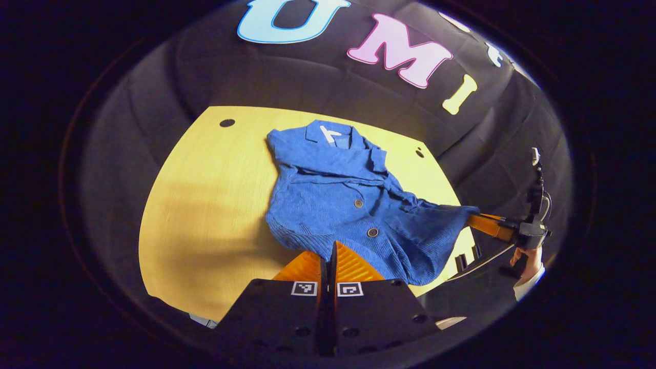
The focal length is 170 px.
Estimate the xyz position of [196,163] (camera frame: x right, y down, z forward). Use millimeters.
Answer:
(-366, -80, 344)

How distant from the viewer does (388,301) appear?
2.28 inches

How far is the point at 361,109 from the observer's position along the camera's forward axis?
0.588 meters

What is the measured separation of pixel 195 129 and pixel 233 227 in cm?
45.8

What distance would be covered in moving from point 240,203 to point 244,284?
197 mm

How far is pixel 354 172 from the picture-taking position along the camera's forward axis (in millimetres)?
435

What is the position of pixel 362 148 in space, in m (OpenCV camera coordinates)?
(0.119, -0.159, 0.544)

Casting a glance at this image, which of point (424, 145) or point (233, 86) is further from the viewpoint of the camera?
point (424, 145)

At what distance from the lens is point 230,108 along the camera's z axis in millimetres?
497

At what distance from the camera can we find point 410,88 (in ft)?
1.521

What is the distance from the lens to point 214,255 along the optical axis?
0.794 ft

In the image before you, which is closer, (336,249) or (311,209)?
(336,249)

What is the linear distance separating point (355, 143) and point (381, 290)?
1.777 ft

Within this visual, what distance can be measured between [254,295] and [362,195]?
384 millimetres

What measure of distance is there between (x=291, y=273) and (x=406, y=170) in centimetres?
61.2

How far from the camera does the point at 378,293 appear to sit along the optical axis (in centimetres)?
6.5

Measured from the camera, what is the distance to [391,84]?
1.503 ft

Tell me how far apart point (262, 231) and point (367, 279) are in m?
0.274

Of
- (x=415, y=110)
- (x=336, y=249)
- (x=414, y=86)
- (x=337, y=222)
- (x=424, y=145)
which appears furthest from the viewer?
(x=424, y=145)

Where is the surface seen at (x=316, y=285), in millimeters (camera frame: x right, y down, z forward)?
(-6, 61, 77)

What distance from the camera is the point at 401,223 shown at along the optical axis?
14.54 inches

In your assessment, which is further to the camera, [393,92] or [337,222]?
[393,92]

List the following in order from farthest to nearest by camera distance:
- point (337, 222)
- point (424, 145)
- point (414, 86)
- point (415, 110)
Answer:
point (424, 145) → point (415, 110) → point (414, 86) → point (337, 222)
